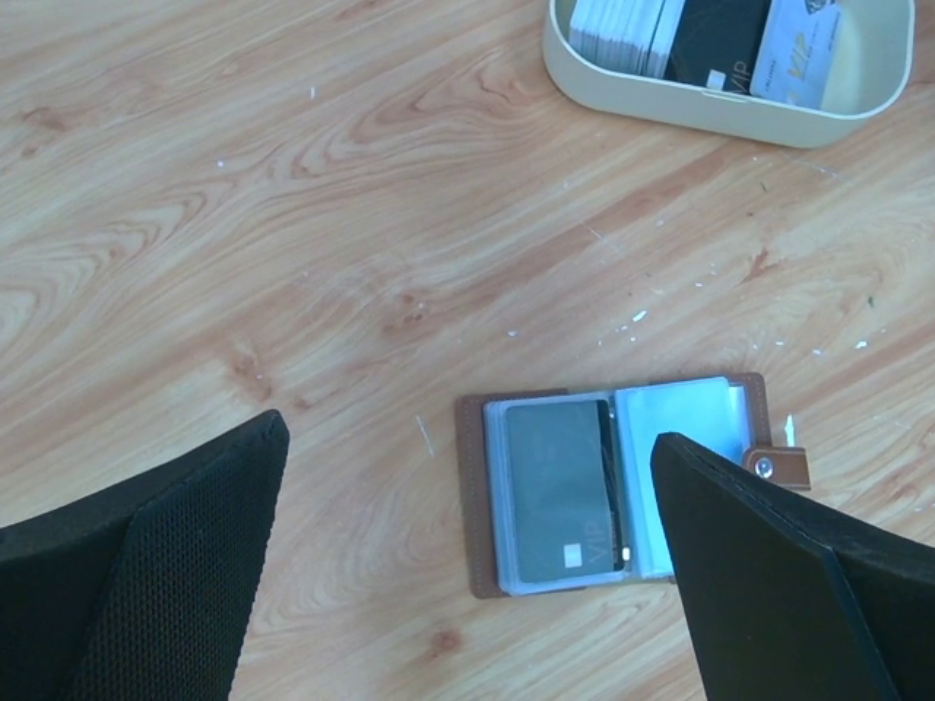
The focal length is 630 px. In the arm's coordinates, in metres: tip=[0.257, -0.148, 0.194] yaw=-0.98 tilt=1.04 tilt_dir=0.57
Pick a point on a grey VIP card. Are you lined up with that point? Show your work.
Grey VIP card: pixel (561, 468)
Where the gripper would land, going straight down: (460, 449)
Error right in the picture: about 0.050 m
Error up in the picture: about -0.008 m
Picture right, in the arm's axes = (cos(yaw), sin(yaw)) = (cos(-0.98), sin(-0.98)) = (0.557, -0.830)
Picture up, in the arm's axes = (-sin(yaw), cos(yaw)) = (0.830, 0.557)
Move = error right * picture right + error up * picture up = 0.050 * (0.557, -0.830) + (-0.008) * (0.830, 0.557) = (0.021, -0.046) m
New position = tip + move = (0.257, -0.148) + (0.021, -0.046) = (0.278, -0.194) m
Distance to move = sqrt(0.021^2 + (-0.046)^2) = 0.051 m
Lined up (within 0.02 m)? 0.051 >= 0.02, so no
